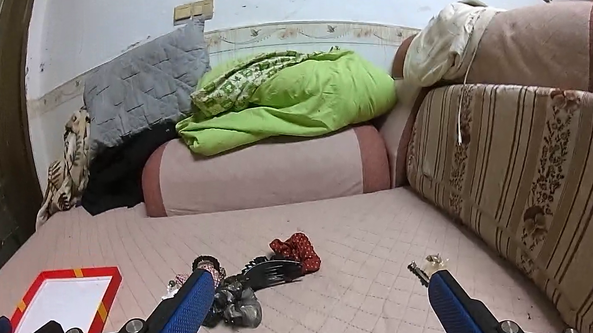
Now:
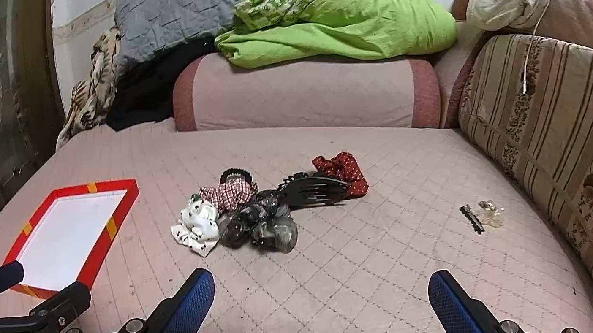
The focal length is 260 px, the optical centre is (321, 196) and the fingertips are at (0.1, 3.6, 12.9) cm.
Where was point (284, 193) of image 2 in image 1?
[247, 277]
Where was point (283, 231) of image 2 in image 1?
[249, 310]
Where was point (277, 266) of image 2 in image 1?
out of view
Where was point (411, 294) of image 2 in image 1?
out of view
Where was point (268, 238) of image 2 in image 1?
[237, 317]
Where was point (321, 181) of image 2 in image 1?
[278, 263]
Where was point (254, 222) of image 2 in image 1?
[223, 305]
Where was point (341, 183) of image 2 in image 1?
[296, 263]
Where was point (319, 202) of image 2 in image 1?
[279, 281]
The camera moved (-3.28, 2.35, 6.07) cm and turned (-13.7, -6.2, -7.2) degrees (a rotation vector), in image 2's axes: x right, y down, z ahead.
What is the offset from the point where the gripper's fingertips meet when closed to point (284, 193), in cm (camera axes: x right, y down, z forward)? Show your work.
In image 1: (247, 277)
Lens distortion: too large to triangulate
Depth by eye ≈ 35.5 cm
Right of the camera = (x − centre x) × depth ÷ focal length = (284 − 321) × 35.5 ÷ 260 = -5.1 cm
Down from the camera = (y − centre y) × depth ÷ focal length = (193 − 196) × 35.5 ÷ 260 = -0.4 cm
Offset = (right, down, depth) − fingertips = (-5.1, -0.4, 35.5) − (0.1, 3.6, 12.9) = (-5.2, -4.0, 22.6) cm
Between the fingers? no
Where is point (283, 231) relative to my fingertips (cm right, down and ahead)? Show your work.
In image 1: (249, 310)
Lens distortion: too large to triangulate
Depth by eye ≈ 30.5 cm
Right of the camera ≈ -4.6 cm
Down from the camera ≈ 4.2 cm
Offset = (right, down, depth) − fingertips = (-4.6, 4.2, 30.5) − (0.1, 3.6, 12.9) = (-4.7, 0.6, 17.6) cm
Between the fingers? no
